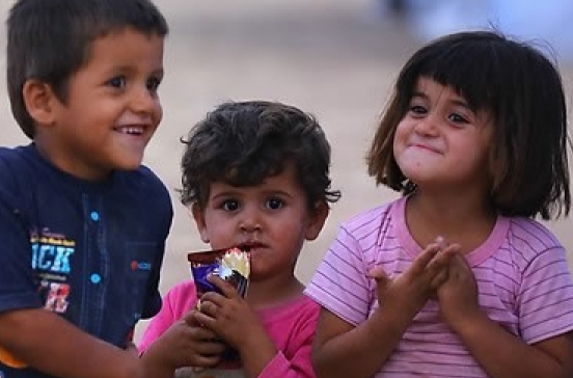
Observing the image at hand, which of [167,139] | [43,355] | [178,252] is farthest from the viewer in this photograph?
[167,139]

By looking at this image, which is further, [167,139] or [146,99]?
[167,139]

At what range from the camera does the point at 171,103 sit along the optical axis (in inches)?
1260

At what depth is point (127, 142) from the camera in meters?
7.36

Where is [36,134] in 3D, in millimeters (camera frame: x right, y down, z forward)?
(-525, -115, 7482)

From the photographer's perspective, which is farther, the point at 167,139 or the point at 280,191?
the point at 167,139

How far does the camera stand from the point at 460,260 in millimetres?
7184

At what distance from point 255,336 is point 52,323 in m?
0.66

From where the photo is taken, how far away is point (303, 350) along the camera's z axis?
787 centimetres

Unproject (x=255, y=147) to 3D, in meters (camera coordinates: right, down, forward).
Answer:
(-0.07, -0.09, 7.88)

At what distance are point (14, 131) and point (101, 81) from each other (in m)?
20.7

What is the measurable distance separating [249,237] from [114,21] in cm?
84

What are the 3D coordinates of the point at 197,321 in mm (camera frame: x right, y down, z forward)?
(-192, 286, 7695)

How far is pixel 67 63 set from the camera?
23.8 feet

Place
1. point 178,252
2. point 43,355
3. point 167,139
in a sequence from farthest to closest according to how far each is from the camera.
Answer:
1. point 167,139
2. point 178,252
3. point 43,355

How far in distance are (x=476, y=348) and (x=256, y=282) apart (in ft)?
3.10

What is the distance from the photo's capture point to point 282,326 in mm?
7947

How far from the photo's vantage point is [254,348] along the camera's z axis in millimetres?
7612

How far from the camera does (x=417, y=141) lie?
297 inches

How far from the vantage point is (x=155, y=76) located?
24.6 ft

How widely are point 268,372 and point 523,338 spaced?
580 millimetres

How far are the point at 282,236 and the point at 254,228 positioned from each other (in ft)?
0.21

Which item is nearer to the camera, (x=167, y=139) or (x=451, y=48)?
(x=451, y=48)
